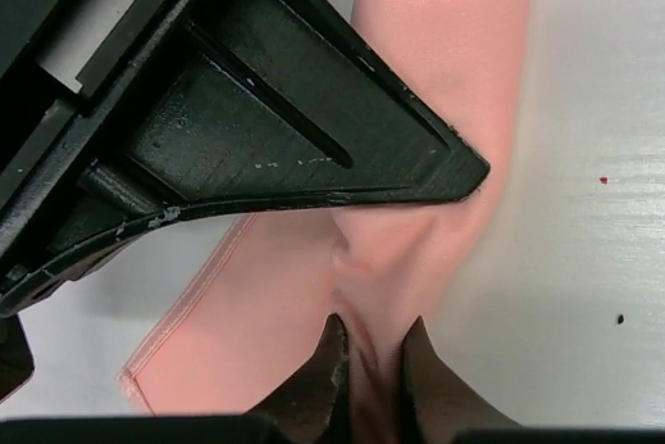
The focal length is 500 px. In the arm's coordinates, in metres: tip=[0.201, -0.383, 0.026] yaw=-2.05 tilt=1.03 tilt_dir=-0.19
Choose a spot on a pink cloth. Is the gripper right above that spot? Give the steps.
Pink cloth: pixel (442, 17)
Spot straight below the gripper: (376, 326)
Gap right in the picture: about 0.022 m
Gap up in the picture: about 0.089 m
Picture right, in the arm's axes = (cos(yaw), sin(yaw)) = (cos(-2.05), sin(-2.05)) = (-0.461, -0.887)
Picture up, in the arm's axes = (-sin(yaw), cos(yaw)) = (0.887, -0.461)
Move = gap right * picture right + gap up * picture up = 0.022 * (-0.461, -0.887) + 0.089 * (0.887, -0.461) = (0.069, -0.061) m
New position = tip + move = (0.201, -0.383) + (0.069, -0.061) = (0.270, -0.444) m
Length of the move = sqrt(0.069^2 + (-0.061)^2) = 0.092 m
Lined up (within 0.02 m)? 0.092 >= 0.02, so no
